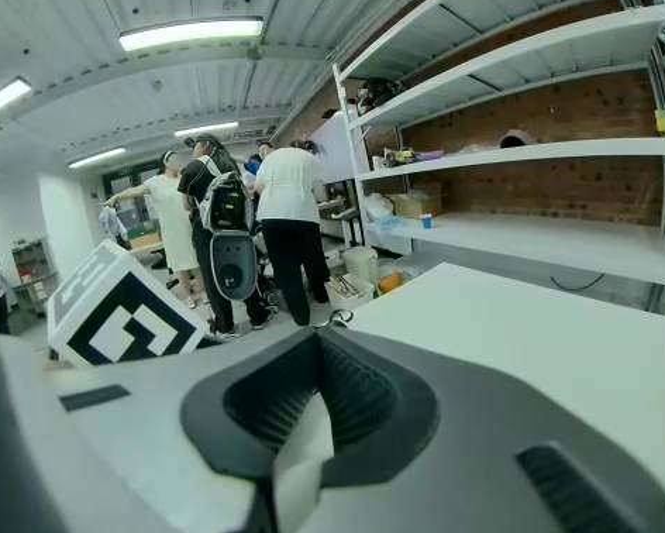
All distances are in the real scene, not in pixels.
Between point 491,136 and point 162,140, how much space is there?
17.912ft

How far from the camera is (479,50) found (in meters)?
0.811

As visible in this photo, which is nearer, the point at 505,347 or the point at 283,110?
the point at 505,347

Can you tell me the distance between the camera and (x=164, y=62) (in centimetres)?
121.1

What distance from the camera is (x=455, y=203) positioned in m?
1.591

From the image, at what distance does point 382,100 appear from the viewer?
1062 mm

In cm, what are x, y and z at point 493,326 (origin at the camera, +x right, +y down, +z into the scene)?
(24.2, 9.9, 28.5)

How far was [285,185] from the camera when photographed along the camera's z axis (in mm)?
1300

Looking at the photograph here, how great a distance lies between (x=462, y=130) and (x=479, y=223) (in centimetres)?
73.4

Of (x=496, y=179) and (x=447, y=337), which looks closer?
(x=447, y=337)

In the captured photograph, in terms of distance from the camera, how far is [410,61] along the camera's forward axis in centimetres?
110.6

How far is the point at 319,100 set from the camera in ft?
8.760

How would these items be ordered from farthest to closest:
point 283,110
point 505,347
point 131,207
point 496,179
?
point 131,207 > point 283,110 > point 496,179 > point 505,347

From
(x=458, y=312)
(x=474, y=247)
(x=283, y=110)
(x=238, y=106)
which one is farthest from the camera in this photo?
(x=283, y=110)

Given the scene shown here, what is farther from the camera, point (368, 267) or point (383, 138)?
point (383, 138)

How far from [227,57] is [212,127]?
185.8cm

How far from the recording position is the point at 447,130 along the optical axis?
4.449ft

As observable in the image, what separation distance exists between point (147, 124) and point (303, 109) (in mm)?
3023

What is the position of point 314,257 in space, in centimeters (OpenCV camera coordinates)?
(-13.5, -6.8, 163.7)

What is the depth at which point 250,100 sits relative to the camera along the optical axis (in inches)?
117.64

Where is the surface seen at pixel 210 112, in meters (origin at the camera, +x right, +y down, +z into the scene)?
(-2.311, -2.813, 2.971)

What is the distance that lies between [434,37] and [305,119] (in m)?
2.958

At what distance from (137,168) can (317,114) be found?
467.2cm
